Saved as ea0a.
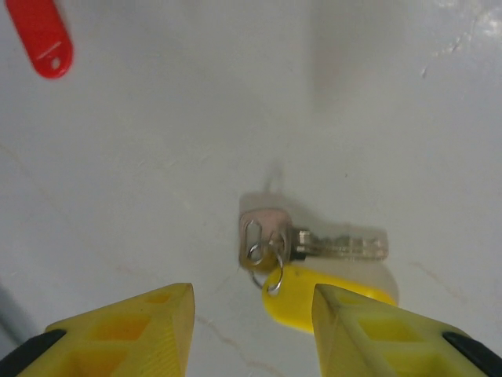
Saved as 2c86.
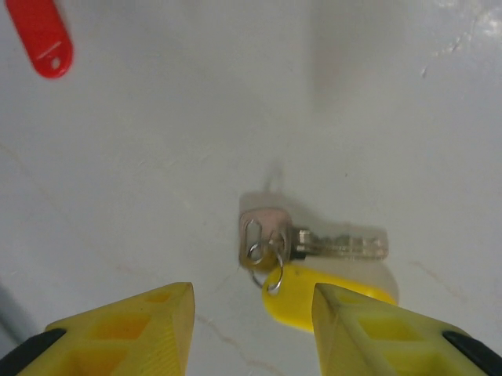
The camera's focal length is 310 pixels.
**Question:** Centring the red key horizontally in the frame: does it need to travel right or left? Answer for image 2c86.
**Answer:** Right.

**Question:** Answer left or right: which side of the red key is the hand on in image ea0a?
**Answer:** Right.

